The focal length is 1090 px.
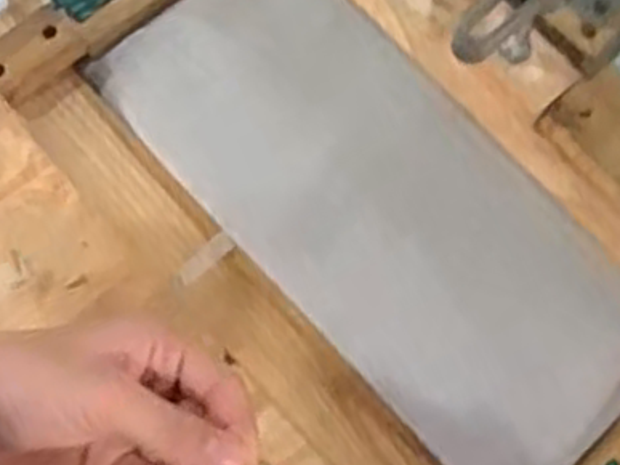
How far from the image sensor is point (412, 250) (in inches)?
24.27

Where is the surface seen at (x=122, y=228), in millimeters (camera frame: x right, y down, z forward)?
(-109, -3, 649)

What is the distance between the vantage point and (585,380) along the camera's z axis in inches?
23.41

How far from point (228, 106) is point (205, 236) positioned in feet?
0.257

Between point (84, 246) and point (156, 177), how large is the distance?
2.85 inches

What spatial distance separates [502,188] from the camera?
613 mm

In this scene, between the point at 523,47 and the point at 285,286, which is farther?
the point at 285,286

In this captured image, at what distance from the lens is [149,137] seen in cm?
65.0

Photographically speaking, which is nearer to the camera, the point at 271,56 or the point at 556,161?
the point at 556,161

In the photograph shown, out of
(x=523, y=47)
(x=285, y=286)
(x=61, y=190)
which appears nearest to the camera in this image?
(x=523, y=47)

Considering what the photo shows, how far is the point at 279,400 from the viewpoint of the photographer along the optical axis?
0.623 metres

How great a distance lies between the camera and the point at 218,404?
0.488 m

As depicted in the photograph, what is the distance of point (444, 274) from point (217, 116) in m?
0.164

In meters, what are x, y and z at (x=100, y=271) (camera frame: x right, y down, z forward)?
(-0.127, 0.024, 0.680)

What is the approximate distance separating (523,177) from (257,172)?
0.505ft

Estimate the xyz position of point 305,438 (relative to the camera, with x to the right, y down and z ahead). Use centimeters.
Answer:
(-0.2, 11.6, 62.3)

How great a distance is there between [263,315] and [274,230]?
4.9 centimetres

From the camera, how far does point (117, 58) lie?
66.6 centimetres

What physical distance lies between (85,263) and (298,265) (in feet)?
0.467

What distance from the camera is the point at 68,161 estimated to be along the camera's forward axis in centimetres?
65.3

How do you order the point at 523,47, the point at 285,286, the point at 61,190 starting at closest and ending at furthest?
the point at 523,47 → the point at 285,286 → the point at 61,190

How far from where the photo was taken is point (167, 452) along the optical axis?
467mm
